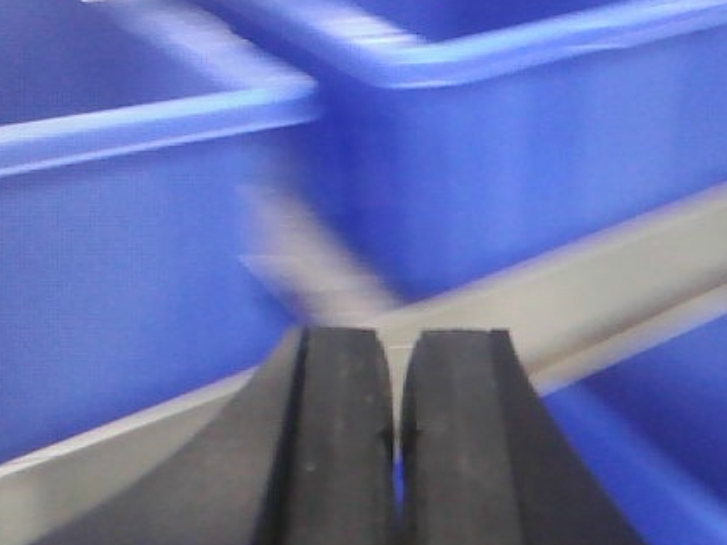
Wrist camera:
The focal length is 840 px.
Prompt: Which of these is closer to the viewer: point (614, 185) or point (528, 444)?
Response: Point (528, 444)

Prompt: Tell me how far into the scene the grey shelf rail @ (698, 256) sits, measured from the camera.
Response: 24 in

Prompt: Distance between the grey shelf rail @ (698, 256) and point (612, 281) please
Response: 3 in

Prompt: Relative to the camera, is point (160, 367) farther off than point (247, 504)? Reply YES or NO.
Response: YES

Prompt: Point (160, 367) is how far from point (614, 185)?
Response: 12 in

